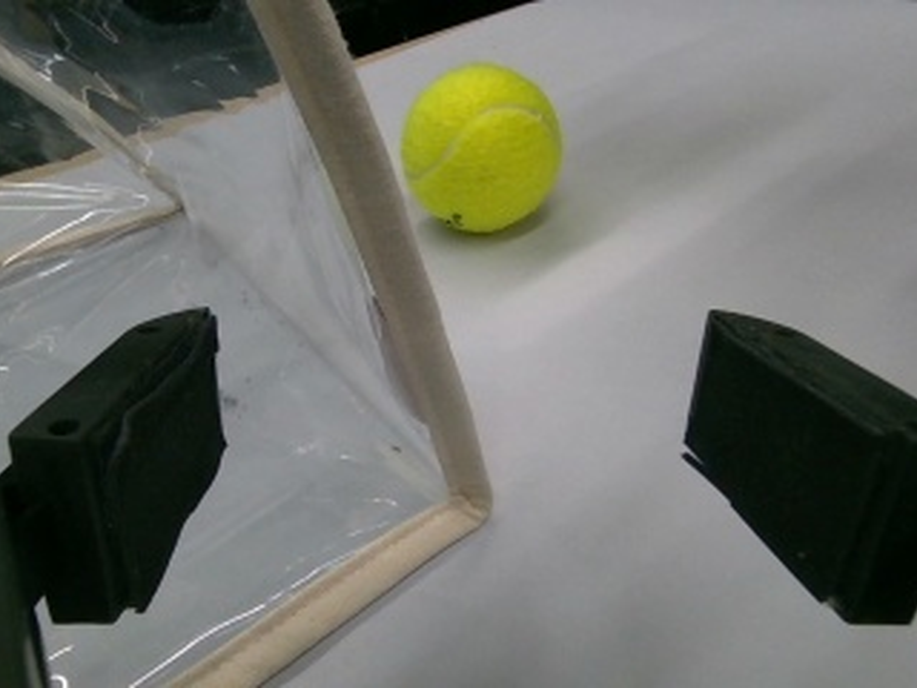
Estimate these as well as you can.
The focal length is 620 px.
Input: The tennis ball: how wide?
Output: 2.5 inches
